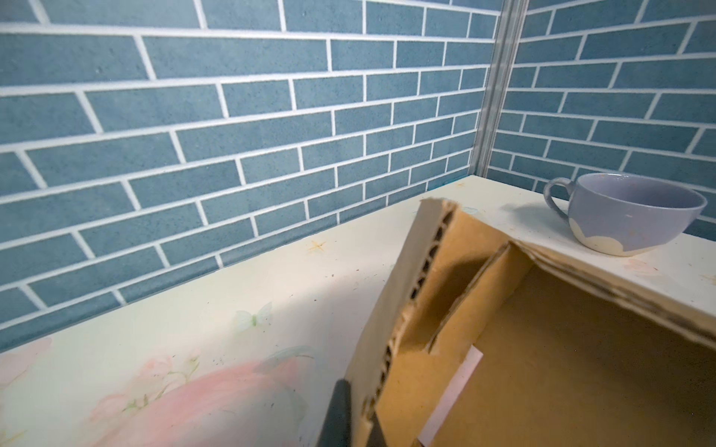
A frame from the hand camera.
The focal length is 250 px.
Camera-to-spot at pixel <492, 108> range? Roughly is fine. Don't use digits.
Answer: Fifty-nine centimetres
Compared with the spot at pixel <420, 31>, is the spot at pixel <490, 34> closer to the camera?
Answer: No
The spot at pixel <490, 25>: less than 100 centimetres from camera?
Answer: Yes
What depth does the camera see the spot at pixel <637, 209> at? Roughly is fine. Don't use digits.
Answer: Twenty-nine centimetres
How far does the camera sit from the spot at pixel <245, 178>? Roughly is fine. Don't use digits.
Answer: Thirty-six centimetres
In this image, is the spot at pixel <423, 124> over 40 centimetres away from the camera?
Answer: Yes
